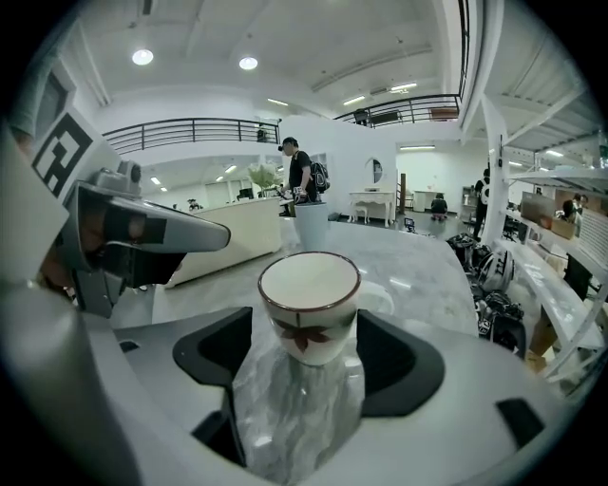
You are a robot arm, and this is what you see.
Hey, which is nearer the camera, point 223,218 or point 341,193?
=> point 223,218
Of point 259,170 and point 240,213, which lies nearer to the camera?
=> point 240,213
How far from the camera would you say point 404,161 is?
=> approx. 4.01 meters
I need the actual distance from point 341,193 to point 240,213, not the on-screen one.
=> approx. 3.66 meters
If you stretched a string from point 404,161 straight to point 416,152, how long would it be?
=> approx. 0.54 meters
How far is point 425,149 from me, looking through this camera?
=> approx. 3.41 meters
Estimate the camera's range to point 416,152.
=> approx. 3.63 meters
